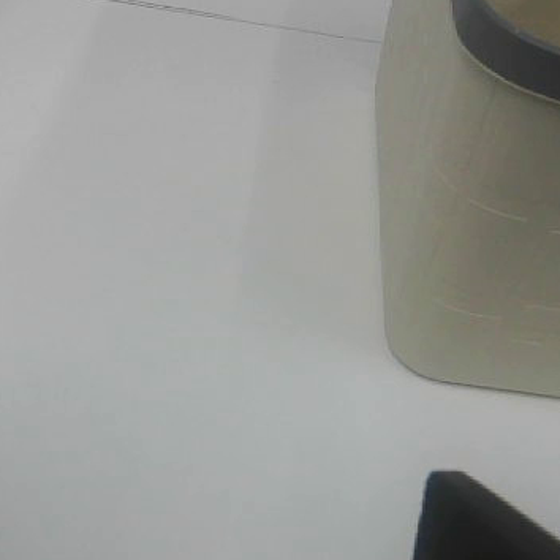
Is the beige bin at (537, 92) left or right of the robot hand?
right
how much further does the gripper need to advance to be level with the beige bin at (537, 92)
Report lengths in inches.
7.7 inches
